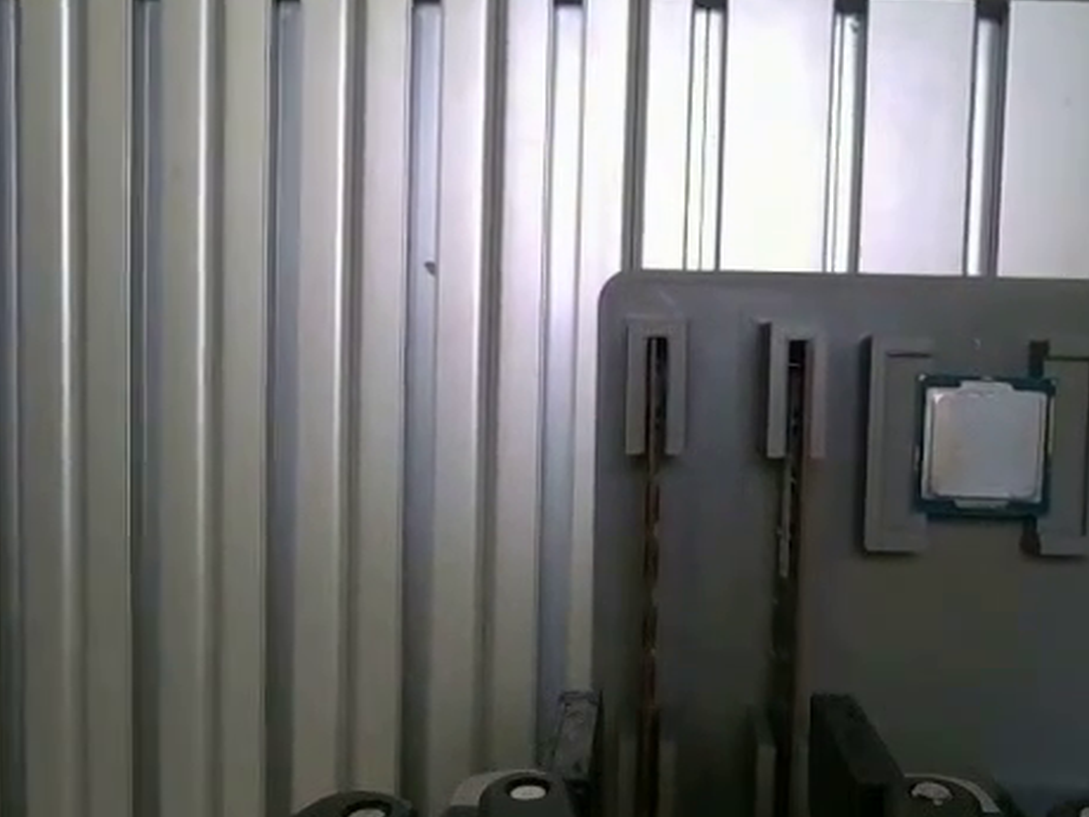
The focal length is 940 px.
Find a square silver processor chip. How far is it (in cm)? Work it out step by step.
Pixel: (983, 459)
Edges: (981, 509), (987, 379)
Size in the image = sqrt((987 - 981)**2 + (509 - 379)**2) = 130 px
Actual size ~ 3.4 cm
Distance from the camera = focal length * actual size / size in the image = 940 * 3.4 / 130 = 24.6 cm
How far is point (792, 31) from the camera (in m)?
0.258
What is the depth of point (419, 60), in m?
0.263
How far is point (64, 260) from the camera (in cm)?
26.4
